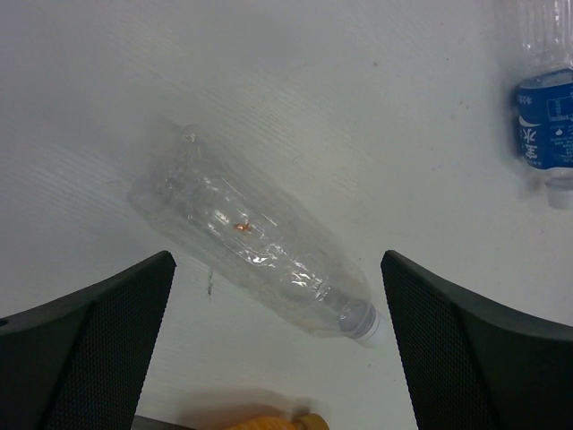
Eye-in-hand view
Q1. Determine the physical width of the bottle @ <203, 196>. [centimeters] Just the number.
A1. 7.7

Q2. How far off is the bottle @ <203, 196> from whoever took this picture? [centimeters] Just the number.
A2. 24.2

